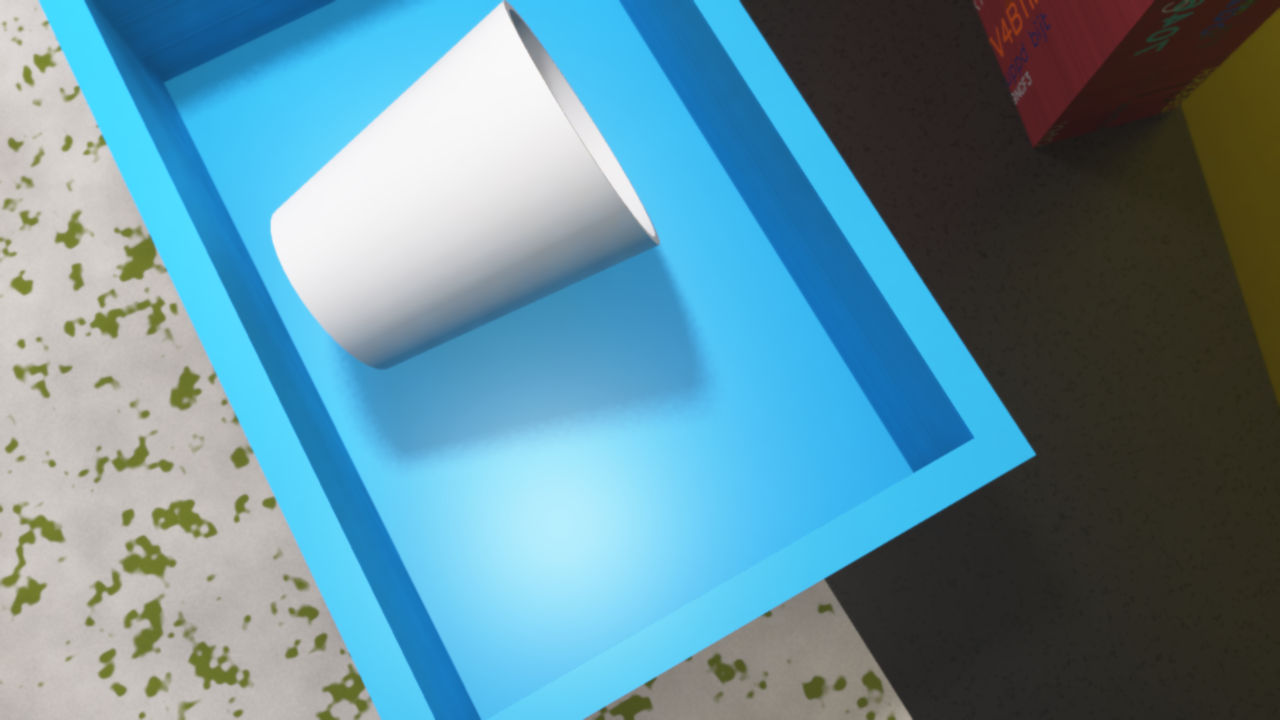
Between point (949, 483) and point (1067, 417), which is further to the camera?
point (1067, 417)

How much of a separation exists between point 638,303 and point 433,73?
0.390 ft

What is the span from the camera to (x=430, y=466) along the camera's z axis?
38.8cm

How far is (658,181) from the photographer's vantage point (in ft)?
1.362

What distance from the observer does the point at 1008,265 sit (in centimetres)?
41.1

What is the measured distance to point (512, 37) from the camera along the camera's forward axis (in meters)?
0.308

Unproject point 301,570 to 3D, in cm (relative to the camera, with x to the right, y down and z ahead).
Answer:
(-12.0, 7.4, 38.1)

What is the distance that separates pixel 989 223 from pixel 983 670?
166 millimetres

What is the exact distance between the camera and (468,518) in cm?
38.3

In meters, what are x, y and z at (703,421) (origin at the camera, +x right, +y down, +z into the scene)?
(0.023, 0.022, 0.392)

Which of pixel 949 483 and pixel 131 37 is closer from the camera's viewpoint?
pixel 949 483

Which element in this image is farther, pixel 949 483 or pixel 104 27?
pixel 104 27

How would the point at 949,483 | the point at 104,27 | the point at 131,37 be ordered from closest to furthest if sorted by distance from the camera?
the point at 949,483 < the point at 104,27 < the point at 131,37

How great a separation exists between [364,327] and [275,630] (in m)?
0.121

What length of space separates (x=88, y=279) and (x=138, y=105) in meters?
0.091

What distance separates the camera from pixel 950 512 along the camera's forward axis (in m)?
0.388

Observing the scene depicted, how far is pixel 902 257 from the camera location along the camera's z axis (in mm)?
332

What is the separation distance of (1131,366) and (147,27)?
0.383 m

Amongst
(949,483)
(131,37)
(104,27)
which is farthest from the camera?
(131,37)

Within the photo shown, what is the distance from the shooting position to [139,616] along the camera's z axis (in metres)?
0.377

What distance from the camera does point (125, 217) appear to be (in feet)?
1.357

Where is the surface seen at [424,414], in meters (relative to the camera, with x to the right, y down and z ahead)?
(-0.078, 0.020, 0.392)

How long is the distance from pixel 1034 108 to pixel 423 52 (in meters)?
0.239
